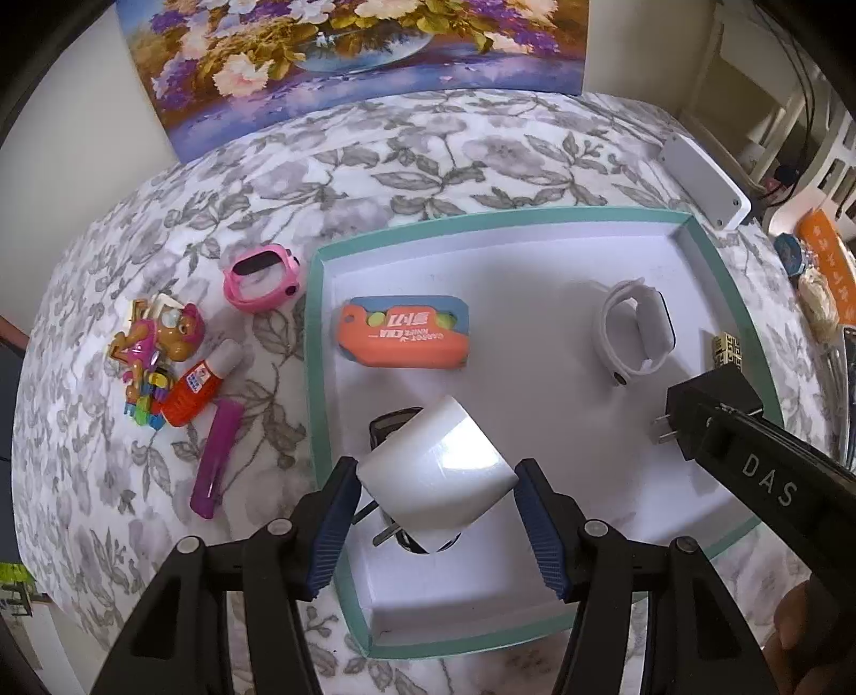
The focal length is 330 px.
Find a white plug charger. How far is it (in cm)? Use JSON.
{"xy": [443, 471], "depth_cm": 9.8}
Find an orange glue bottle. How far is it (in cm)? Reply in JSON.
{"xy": [200, 387], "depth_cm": 17.5}
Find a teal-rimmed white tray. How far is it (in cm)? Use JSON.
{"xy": [313, 374], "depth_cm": 16.3}
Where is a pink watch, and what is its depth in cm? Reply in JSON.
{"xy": [262, 275], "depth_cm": 21.6}
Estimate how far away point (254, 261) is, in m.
0.207
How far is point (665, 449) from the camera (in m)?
0.157
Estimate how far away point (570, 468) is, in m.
0.160
